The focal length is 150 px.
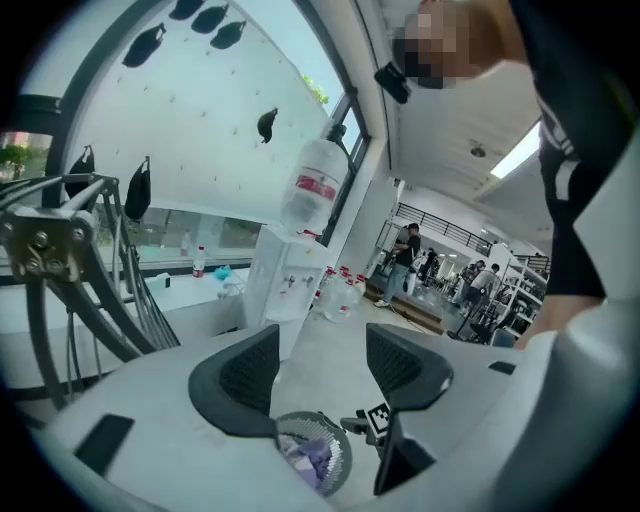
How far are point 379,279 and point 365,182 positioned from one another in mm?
2239

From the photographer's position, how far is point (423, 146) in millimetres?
2004

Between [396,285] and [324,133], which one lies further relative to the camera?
[396,285]

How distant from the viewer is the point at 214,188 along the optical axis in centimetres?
76.9

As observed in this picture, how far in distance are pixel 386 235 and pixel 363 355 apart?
1731 millimetres

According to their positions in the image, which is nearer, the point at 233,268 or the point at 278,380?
the point at 278,380

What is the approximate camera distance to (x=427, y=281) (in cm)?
533.5

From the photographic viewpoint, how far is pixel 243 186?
93.6 cm

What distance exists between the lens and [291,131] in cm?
101.6

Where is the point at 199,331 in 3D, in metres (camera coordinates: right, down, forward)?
(-0.700, 0.436, 0.644)

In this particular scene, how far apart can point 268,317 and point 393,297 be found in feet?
8.806

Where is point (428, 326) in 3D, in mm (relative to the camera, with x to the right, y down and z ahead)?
(1844, 1305, 2234)

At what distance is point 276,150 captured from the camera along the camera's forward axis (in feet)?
3.296

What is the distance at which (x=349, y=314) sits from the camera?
1.876 meters

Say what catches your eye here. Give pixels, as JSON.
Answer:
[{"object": "basket", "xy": [315, 455]}]

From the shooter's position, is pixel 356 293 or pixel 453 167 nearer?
pixel 356 293

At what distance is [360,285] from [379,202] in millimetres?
1220

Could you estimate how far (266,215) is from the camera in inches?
49.06
